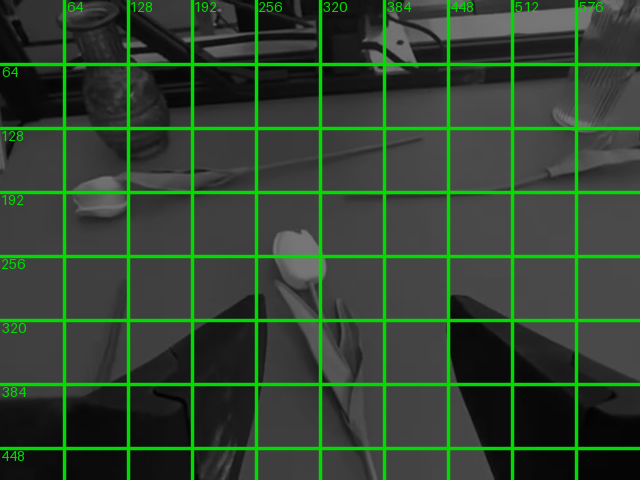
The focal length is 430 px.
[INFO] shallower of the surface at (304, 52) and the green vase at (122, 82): the green vase at (122, 82)
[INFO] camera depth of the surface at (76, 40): 358 mm
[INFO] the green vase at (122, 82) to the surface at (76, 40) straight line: 45 mm
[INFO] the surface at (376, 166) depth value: 411 mm
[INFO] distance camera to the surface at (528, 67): 487 mm
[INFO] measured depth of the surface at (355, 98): 487 mm
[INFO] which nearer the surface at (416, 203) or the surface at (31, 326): the surface at (31, 326)
